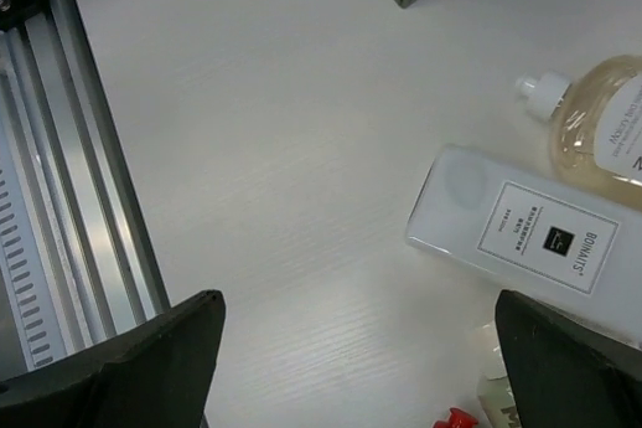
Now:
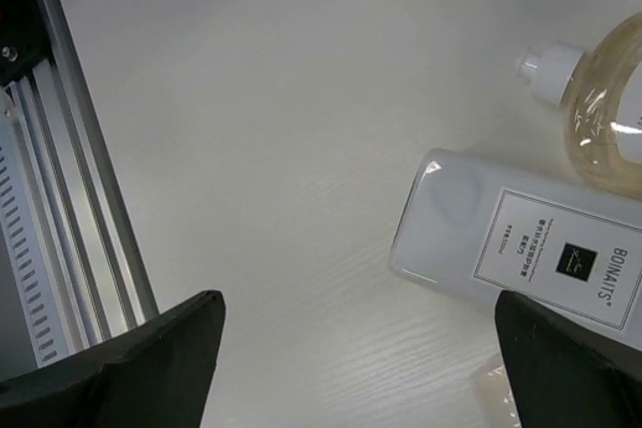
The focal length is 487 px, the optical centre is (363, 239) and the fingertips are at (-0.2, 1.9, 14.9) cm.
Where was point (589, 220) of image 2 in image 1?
[569, 209]
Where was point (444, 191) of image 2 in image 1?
[456, 179]
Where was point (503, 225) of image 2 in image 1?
[503, 209]
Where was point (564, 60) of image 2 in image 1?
[555, 85]
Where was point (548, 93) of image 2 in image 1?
[539, 110]
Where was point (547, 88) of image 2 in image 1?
[539, 106]
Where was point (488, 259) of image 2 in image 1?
[490, 236]
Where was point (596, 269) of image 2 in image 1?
[573, 248]
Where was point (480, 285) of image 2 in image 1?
[482, 256]
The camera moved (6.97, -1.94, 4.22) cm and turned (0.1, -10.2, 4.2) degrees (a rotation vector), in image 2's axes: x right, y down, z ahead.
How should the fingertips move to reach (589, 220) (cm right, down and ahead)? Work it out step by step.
Match in image 1: (569, 209)
Lens distortion: small
With the camera's turn undone = (569, 209) rotated by (-0.1, 10.2, -4.2) degrees = (678, 187)
Shift in x = 678 - 589 = 89 px
Pixels from centre = 678 - 363 = 315 px
Depth = (focal length × move right - pixels from centre × move ahead) / shift = (487 × 6.97 - 315 × 4.22) / 89 = (3394.39 - 1329.3) / 89 = 2065.09 / 89 = 23.2 cm
Right of the camera = (x - centre x) × depth / focal length = (589 - 363) × 23.2 / 487 = 10.8 cm
Down from the camera = (y - centre y) × depth / focal length = (220 - 239) × 23.2 / 487 = -0.9 cm
From the fingertips = (right, down, depth) - fingertips = (10.8, -0.9, 23.2) - (-0.2, 1.9, 14.9) = (11.0, -2.8, 8.3) cm
If I closed now, would that point be between the fingertips? no
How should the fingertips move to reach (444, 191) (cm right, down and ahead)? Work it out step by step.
Match in image 1: (456, 179)
Lens distortion: small
With the camera's turn undone = (456, 179) rotated by (-0.1, 10.2, -4.2) degrees = (545, 167)
Shift in x = 545 - 444 = 101 px
Pixels from centre = 545 - 363 = 182 px
Depth = (focal length × move right - pixels from centre × move ahead) / shift = (487 × 6.97 - 182 × 4.22) / 101 = (3394.39 - 768.04) / 101 = 2626.35 / 101 = 26.0 cm
Right of the camera = (x - centre x) × depth / focal length = (444 - 363) × 26.0 / 487 = 4.3 cm
Down from the camera = (y - centre y) × depth / focal length = (191 - 239) × 26.0 / 487 = -2.6 cm
From the fingertips = (right, down, depth) - fingertips = (4.3, -2.6, 26.0) - (-0.2, 1.9, 14.9) = (4.5, -4.5, 11.1) cm
If I closed now, would that point be between the fingertips? no
